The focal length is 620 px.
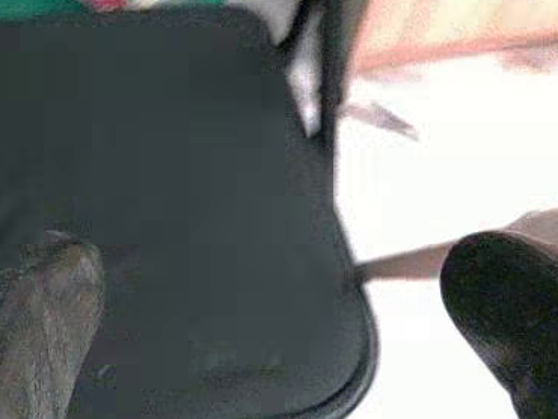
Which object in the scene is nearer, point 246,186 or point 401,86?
point 246,186

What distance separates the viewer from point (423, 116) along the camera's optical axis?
1028 millimetres

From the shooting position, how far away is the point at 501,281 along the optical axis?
3.67 inches

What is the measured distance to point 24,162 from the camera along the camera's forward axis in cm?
42.5

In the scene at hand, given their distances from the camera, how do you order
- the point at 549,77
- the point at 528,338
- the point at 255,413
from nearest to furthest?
the point at 528,338 < the point at 255,413 < the point at 549,77

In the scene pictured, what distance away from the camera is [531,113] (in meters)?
1.070

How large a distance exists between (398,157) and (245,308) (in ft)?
2.115

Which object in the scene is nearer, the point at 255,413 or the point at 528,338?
the point at 528,338

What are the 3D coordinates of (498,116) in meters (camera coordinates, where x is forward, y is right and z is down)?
(1.054, 0.370, -0.155)

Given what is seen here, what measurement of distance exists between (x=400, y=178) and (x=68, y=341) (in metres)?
0.904

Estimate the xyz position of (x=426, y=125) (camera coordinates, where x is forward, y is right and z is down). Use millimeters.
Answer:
(1020, 241, -136)

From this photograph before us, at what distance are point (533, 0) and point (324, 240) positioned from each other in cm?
73.1

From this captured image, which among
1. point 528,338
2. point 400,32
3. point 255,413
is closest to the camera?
point 528,338

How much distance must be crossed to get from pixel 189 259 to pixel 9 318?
13.17 inches

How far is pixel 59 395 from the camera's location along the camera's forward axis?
83 millimetres

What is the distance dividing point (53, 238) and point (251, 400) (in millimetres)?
289

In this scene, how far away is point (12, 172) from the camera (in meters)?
0.419

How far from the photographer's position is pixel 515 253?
94 millimetres

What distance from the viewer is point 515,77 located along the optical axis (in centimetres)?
110.6

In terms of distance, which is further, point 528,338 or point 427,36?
point 427,36

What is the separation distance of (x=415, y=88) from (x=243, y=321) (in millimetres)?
772

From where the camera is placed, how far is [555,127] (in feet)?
3.489

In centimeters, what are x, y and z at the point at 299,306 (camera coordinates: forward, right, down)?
(39.5, 1.3, 6.4)
